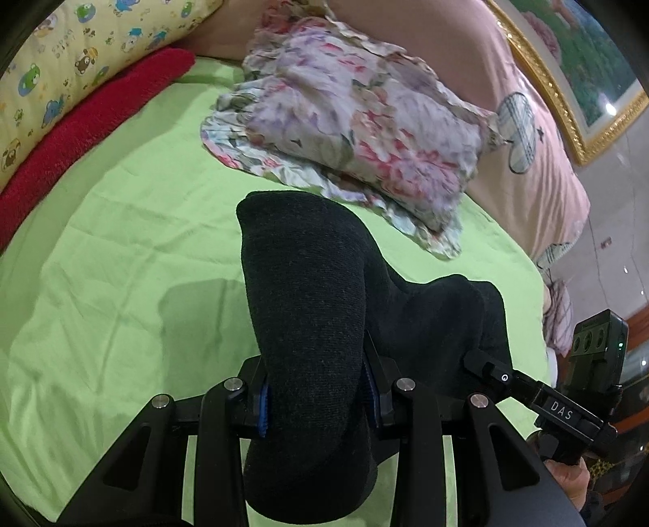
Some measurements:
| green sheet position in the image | 122,243 |
